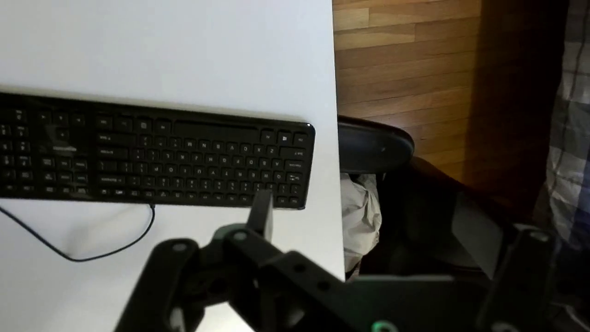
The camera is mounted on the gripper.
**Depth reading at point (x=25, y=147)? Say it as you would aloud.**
forty-three centimetres

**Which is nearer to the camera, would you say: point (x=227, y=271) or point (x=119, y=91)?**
point (x=227, y=271)

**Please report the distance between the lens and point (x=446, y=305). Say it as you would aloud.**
nine centimetres

